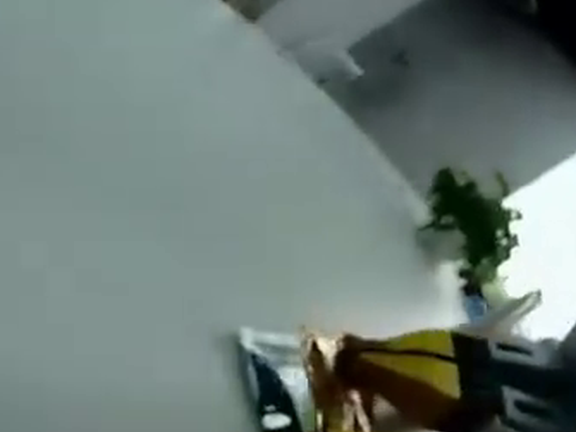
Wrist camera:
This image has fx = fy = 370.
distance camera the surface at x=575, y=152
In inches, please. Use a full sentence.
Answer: Relative to the camera, the surface at x=575, y=152 sits at a depth of 82.7 in.
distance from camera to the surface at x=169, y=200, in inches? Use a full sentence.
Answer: Relative to the camera, the surface at x=169, y=200 sits at a depth of 10.4 in.
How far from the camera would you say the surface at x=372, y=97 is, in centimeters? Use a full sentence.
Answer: Seen from the camera, the surface at x=372, y=97 lies at a depth of 330.0 cm.
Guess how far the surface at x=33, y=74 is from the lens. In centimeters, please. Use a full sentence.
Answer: The camera sees the surface at x=33, y=74 at a depth of 21.2 cm.
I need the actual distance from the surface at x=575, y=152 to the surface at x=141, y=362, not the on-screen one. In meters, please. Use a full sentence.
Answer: A string stretched from the surface at x=575, y=152 to the surface at x=141, y=362 would measure 3.001 m.
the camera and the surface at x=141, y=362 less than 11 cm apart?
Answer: No
